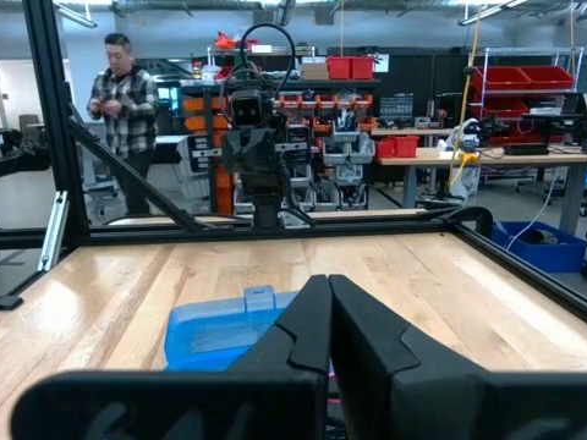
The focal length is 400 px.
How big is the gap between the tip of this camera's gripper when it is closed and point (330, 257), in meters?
0.559

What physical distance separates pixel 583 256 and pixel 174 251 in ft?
8.392

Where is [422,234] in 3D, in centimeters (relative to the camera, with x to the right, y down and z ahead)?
(24.7, 2.7, 76.2)

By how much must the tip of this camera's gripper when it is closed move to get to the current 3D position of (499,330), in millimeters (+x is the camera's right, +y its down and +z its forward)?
(222, 105, 335)

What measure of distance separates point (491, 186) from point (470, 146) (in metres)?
2.016

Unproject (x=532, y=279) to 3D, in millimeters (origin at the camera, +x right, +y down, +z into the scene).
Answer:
(336, 84, 557)

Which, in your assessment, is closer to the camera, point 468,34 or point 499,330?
point 499,330

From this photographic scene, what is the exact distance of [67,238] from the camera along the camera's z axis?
70.8 centimetres

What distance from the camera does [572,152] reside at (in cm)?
254.6

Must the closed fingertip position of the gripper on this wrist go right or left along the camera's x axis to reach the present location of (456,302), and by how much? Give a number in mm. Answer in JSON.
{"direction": "right", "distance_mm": 199}

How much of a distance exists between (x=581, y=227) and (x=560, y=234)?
454 millimetres

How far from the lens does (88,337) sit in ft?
1.449

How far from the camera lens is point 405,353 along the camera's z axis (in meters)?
0.063

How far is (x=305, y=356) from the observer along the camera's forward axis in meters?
0.062

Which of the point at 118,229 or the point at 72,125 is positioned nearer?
the point at 72,125

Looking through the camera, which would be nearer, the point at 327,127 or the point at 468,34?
the point at 327,127

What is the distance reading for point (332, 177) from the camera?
2.274 m

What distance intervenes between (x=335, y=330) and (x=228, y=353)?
30.4 cm

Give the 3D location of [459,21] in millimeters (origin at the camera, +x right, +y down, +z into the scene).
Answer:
(1844, -2215, 4416)

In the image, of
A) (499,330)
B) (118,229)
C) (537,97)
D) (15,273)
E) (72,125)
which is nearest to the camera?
(499,330)

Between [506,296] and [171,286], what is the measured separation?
1.499 feet

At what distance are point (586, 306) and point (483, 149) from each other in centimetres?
219.6

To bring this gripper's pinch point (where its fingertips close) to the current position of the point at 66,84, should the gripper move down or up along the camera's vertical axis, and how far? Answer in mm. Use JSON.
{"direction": "up", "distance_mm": 251}

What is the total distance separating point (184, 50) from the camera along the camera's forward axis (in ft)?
14.626

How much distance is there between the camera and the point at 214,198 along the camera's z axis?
249.3 cm

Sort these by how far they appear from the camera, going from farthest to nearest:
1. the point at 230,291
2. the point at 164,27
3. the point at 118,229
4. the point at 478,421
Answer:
1. the point at 164,27
2. the point at 118,229
3. the point at 230,291
4. the point at 478,421

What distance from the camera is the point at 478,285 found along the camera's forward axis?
0.550 m
